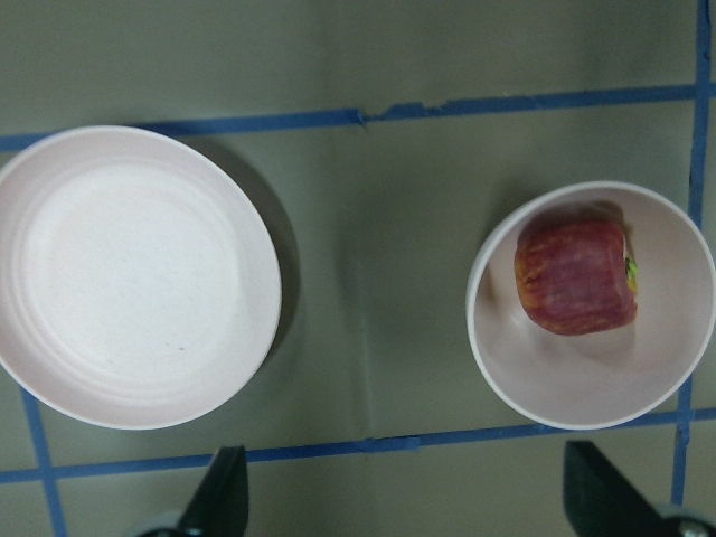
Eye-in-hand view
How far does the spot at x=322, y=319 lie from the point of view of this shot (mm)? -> The z-distance from the camera to the spot at x=322, y=319 is 368 millimeters.
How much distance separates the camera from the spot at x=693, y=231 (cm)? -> Relative to the camera, the spot at x=693, y=231 sits at a depth of 30.2 centimeters.
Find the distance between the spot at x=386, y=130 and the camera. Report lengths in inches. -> Seen from the camera, the spot at x=386, y=130 lies at a depth of 13.5 inches.
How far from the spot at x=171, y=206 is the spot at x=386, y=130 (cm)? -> The direct distance between the spot at x=386, y=130 and the spot at x=171, y=206 works out to 15.1 centimeters.
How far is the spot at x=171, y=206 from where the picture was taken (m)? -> In this image, the depth of the spot at x=171, y=206 is roughly 0.344 meters.
